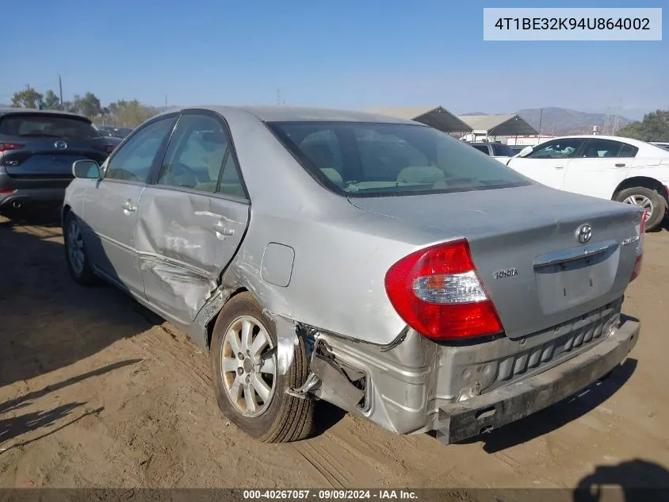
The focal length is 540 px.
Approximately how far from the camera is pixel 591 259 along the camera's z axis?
2413 mm

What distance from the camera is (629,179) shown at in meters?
9.07

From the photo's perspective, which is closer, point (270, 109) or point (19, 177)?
point (270, 109)

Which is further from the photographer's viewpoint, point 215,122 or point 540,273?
point 215,122

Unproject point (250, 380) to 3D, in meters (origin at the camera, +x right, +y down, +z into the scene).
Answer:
(-0.42, 0.65, 2.70)

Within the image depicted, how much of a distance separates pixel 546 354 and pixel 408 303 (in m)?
0.80

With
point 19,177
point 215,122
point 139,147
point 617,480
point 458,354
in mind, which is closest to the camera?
point 458,354

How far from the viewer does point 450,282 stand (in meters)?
1.97

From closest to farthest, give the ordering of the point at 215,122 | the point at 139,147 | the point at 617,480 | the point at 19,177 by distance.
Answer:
the point at 617,480, the point at 215,122, the point at 139,147, the point at 19,177

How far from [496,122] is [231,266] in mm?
35142

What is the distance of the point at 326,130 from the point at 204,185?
0.77 m

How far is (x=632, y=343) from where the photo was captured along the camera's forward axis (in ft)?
9.21

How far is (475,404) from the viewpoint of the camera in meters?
2.06

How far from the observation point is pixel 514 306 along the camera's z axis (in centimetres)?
208

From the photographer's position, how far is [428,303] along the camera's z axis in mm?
1965

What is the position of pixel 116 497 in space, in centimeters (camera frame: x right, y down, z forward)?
(-94, 106, 233)

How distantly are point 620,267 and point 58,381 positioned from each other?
319 centimetres

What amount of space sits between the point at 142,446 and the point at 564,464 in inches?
81.4

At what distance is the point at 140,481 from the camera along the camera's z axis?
244 cm

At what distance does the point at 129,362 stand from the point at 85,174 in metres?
1.66

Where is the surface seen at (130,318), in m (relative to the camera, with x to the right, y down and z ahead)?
(-1.62, 0.53, 4.28)

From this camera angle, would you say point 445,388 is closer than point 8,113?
Yes

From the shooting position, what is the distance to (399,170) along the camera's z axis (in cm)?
290
